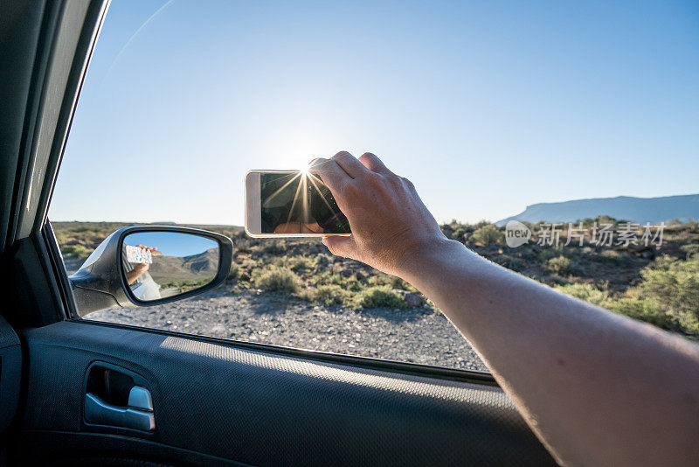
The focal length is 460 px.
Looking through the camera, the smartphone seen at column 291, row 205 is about 49 cm away.
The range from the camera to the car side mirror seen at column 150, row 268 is 69 cm.
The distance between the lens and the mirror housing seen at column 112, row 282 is 63 cm.
